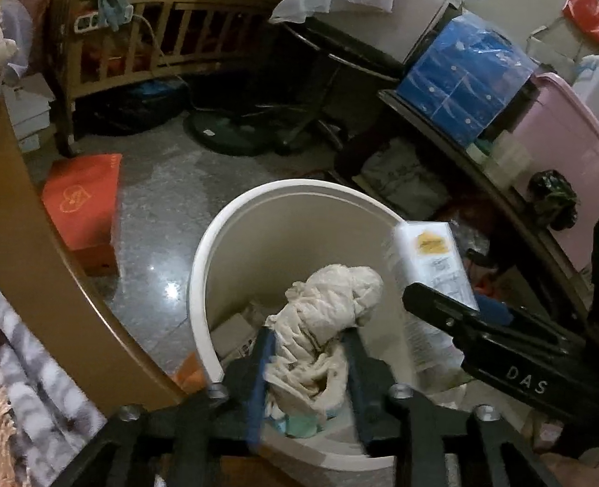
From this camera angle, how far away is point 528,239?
0.636 m

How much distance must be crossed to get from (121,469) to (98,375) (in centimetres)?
10.8

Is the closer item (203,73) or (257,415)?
(257,415)

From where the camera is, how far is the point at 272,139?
107.9 cm

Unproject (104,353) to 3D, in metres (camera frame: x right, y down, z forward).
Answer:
(-0.111, 0.060, 0.131)

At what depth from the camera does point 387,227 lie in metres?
0.322

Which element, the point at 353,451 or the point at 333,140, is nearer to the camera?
the point at 353,451

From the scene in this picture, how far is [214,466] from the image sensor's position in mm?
52

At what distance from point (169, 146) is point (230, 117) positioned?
0.927ft

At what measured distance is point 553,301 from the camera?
2.261 ft

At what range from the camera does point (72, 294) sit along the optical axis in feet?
0.466

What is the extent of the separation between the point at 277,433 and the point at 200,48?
1.114 meters

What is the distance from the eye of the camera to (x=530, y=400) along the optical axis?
0.083 meters

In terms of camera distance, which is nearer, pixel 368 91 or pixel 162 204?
pixel 162 204

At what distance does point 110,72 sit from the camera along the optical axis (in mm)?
645

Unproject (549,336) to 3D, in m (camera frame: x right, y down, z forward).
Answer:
(0.163, 0.056, 0.132)

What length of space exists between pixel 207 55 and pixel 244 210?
967 mm
